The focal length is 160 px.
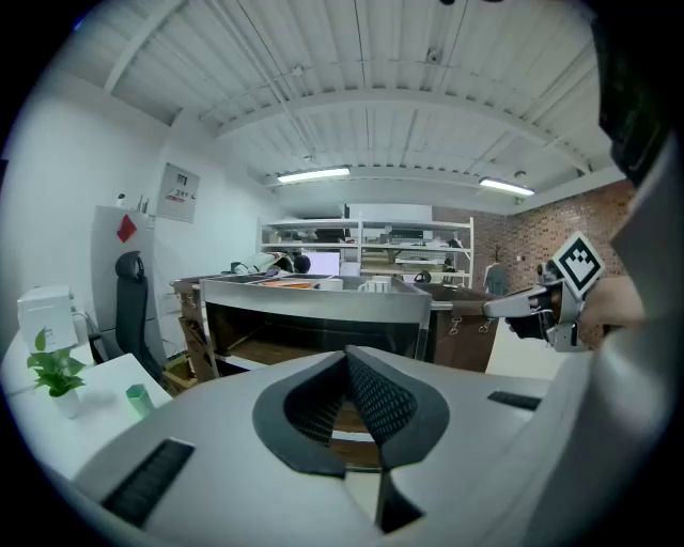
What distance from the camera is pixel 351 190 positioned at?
314.8 cm

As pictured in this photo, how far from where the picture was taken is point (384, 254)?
2.546 meters

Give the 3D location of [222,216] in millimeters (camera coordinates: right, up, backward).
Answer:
(-1744, 745, -1911)

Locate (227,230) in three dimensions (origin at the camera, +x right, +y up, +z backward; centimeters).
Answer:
(-173.8, 56.4, -202.6)

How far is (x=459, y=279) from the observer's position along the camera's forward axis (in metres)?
2.935

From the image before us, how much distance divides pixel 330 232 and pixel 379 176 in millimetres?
2243

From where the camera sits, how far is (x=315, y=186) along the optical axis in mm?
3242

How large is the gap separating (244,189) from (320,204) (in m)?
1.636

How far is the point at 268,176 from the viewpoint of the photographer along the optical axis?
2888 millimetres

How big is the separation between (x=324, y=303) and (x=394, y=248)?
2.296 meters

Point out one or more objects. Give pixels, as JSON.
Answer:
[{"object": "green cup", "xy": [140, 400]}]

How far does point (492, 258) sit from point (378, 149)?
3.870 m

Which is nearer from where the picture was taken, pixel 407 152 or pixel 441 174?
pixel 407 152

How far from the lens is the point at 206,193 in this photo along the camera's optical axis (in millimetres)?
1526

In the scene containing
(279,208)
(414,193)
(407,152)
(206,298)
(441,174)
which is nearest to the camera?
(206,298)

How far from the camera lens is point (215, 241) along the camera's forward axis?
180.1 cm

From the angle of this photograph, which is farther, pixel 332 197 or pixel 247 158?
pixel 332 197

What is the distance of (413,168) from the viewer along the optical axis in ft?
8.069
